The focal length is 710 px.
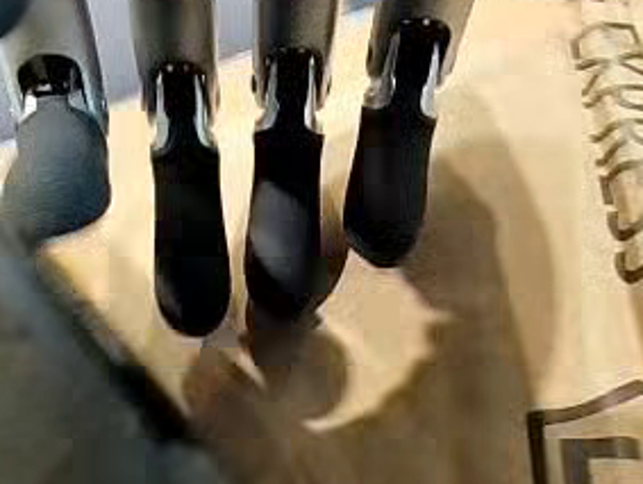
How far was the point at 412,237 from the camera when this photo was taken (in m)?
0.136

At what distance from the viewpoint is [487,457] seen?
0.433 ft

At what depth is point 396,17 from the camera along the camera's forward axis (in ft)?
0.413

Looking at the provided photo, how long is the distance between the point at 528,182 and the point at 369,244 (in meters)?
0.042

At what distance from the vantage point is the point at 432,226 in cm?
15.7

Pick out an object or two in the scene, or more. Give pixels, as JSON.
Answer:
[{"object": "cardboard", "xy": [632, 391]}]

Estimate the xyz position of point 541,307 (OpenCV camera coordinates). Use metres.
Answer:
(0.042, 0.013, 0.143)

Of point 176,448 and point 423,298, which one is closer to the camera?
point 176,448

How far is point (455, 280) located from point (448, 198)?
20 millimetres

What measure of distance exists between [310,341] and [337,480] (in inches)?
1.03

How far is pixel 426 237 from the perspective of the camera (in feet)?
0.511

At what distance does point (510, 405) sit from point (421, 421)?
0.016 meters

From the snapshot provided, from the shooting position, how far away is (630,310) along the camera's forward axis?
13.7cm

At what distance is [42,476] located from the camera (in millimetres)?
126

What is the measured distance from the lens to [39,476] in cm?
12.7

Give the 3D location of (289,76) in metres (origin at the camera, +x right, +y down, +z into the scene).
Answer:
(-0.006, -0.031, 0.133)
